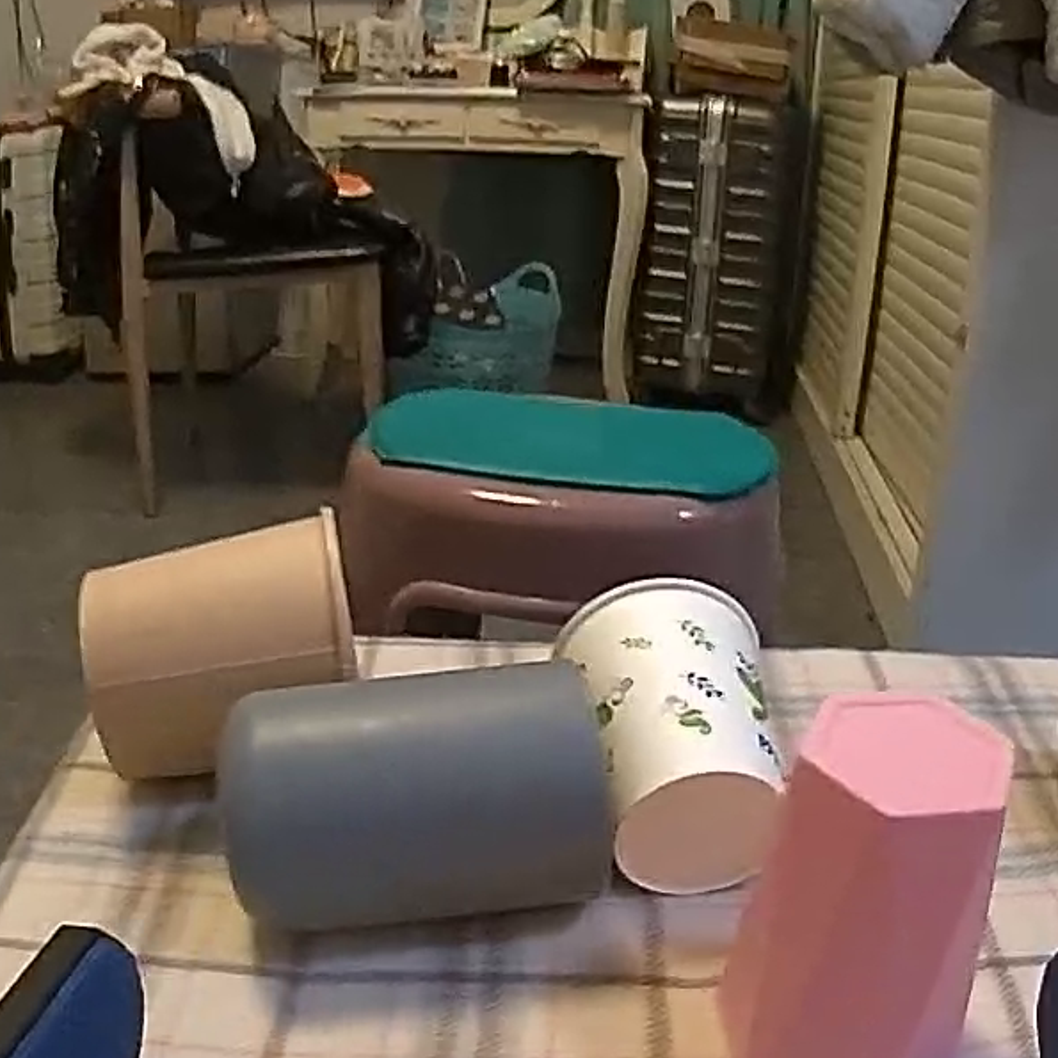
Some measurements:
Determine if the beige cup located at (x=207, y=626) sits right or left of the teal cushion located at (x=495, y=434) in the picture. left
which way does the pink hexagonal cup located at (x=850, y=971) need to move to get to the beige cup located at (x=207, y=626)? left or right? left
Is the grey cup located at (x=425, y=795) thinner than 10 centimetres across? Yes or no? yes
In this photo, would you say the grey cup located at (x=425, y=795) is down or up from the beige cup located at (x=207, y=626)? down
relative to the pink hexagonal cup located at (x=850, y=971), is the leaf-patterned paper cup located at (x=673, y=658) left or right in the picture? left
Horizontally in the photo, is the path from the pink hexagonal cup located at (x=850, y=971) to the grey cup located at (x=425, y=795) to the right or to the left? left
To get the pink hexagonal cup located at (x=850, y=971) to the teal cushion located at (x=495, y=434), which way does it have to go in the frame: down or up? up
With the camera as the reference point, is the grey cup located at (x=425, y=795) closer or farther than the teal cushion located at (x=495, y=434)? closer
